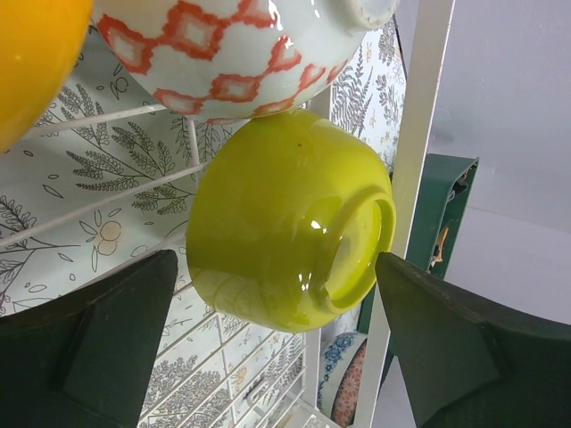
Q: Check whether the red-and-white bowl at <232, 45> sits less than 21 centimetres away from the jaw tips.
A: yes
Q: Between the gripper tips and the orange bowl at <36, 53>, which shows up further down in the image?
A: the gripper tips
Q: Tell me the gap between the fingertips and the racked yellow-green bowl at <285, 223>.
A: approximately 2.7 centimetres
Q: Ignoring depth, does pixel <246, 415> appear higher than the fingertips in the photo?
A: no
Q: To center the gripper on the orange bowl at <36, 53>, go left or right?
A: left
